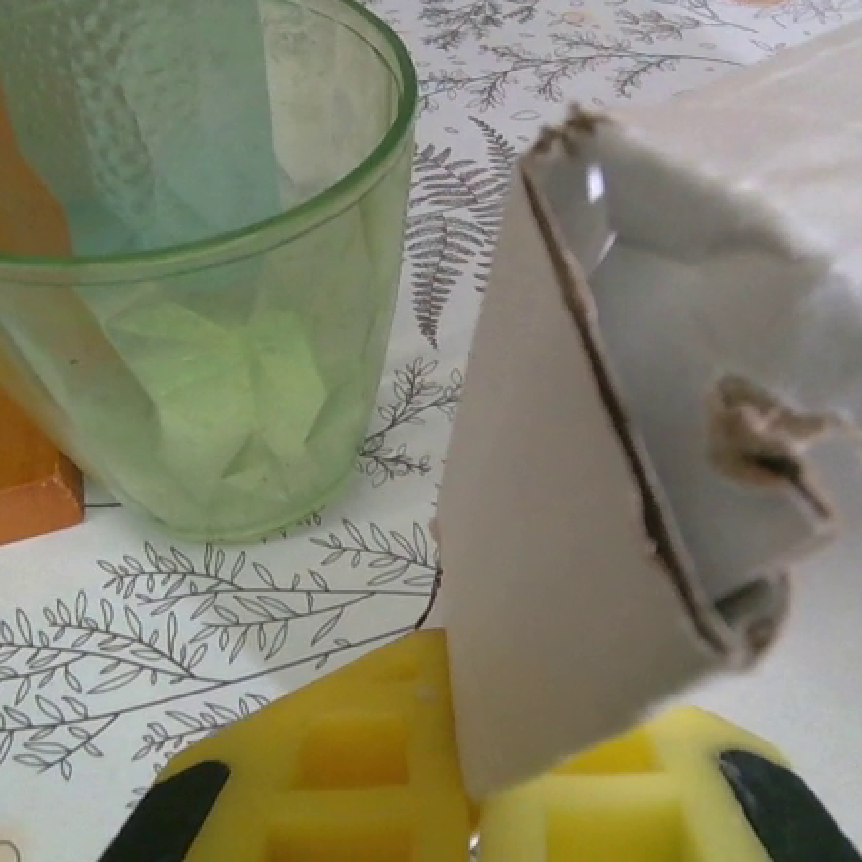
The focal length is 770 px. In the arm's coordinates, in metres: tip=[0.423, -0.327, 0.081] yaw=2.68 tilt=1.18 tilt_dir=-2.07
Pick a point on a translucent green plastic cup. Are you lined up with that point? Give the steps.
Translucent green plastic cup: pixel (142, 255)
Going straight down, the gripper lands at: (447, 797)
Gap right in the image ≈ -0.042 m
Gap up in the image ≈ 0.038 m
Image right, in the arm's axes = (cos(yaw), sin(yaw)) = (cos(2.68), sin(2.68)) = (-0.895, 0.445)
Image up, in the arm's axes = (-sin(yaw), cos(yaw)) = (-0.445, -0.895)
Move = gap right × image right + gap up × image up = -0.042 × (-0.895, 0.445) + 0.038 × (-0.445, -0.895) = (0.021, -0.053) m
New position = tip + move = (0.423, -0.327) + (0.021, -0.053) = (0.444, -0.380) m
Distance to move = √(0.021² + (-0.053)²) = 0.057 m
Lined up (within 0.02 m)? 0.057 ≥ 0.02, so no
